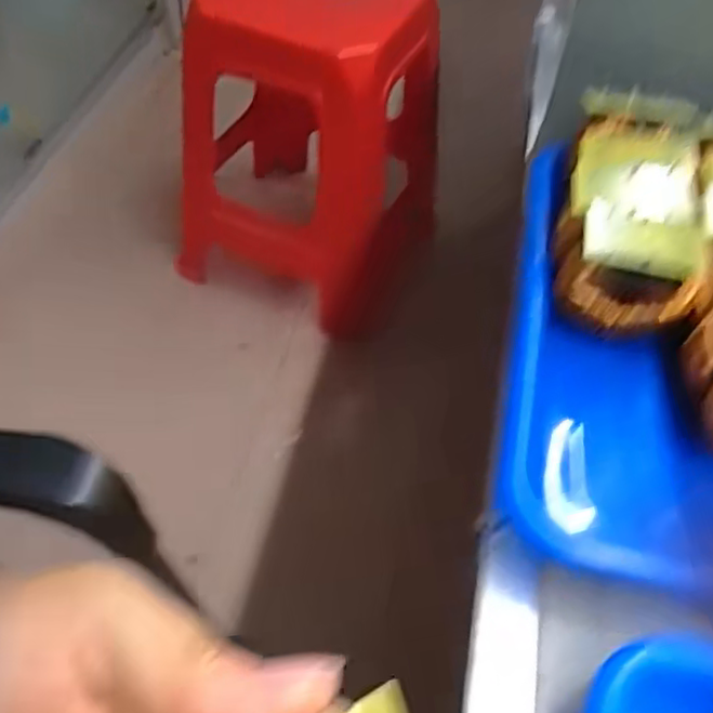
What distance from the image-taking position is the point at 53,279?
1.402 metres

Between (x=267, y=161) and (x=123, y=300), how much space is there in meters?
0.389

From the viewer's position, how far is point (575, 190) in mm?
334

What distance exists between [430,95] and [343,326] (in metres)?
0.452

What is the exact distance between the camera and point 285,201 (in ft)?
5.261

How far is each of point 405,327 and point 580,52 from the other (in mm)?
984

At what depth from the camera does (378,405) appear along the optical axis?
4.742 ft

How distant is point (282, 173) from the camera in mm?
1516

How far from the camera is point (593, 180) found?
0.331m

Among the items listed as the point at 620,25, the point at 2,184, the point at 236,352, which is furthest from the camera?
the point at 2,184

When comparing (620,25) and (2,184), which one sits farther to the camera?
(2,184)

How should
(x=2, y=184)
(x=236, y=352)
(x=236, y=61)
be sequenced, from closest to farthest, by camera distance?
(x=236, y=61) → (x=236, y=352) → (x=2, y=184)

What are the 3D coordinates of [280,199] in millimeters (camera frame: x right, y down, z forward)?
(-163, -337, 1598)

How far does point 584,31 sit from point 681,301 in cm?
17.1

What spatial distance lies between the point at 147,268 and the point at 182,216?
5.38 inches

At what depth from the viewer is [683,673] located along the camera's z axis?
0.766ft

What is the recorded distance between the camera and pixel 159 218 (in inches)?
51.39

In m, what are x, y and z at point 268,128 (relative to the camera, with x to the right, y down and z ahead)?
(-0.158, -0.412, 1.347)

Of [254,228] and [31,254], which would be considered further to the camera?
[31,254]

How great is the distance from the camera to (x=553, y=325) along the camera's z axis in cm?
34.7

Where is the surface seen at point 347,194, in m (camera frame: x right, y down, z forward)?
(-0.014, -0.254, 1.166)

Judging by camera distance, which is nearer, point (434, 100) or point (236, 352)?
point (236, 352)

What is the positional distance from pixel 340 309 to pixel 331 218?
199 millimetres
